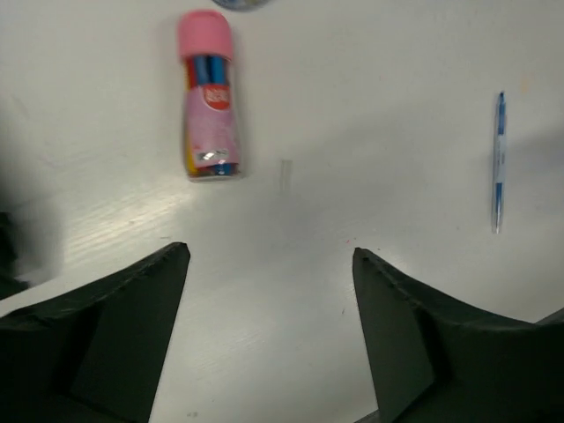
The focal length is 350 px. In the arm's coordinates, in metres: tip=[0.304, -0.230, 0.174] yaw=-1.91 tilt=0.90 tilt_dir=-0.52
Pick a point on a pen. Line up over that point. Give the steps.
Pen: at (500, 144)
Going straight down, the gripper lands at: (236, 232)
Gap right in the picture ≈ 0.269 m
Gap up in the picture ≈ 0.089 m
Picture right, in the arm's axes = (cos(yaw), sin(yaw)) = (cos(-1.91), sin(-1.91)) = (-0.333, -0.943)
Picture up, in the arm's axes = (-sin(yaw), cos(yaw)) = (0.943, -0.333)
Move = gap right × picture right + gap up × picture up = 0.269 × (-0.333, -0.943) + 0.089 × (0.943, -0.333) = (-0.006, -0.283) m
Goal = tip + move = (0.304, -0.230) + (-0.006, -0.283) = (0.298, -0.513) m
Length of the move = √((-0.006)² + (-0.283)²) = 0.283 m
Already lined up (within 0.02 m)? 0.283 ≥ 0.02, so no
